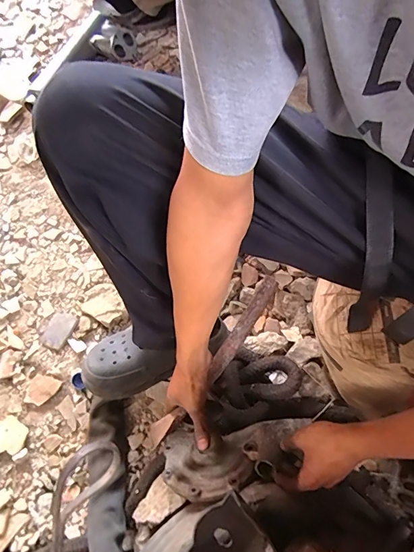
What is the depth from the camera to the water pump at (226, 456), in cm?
59.7
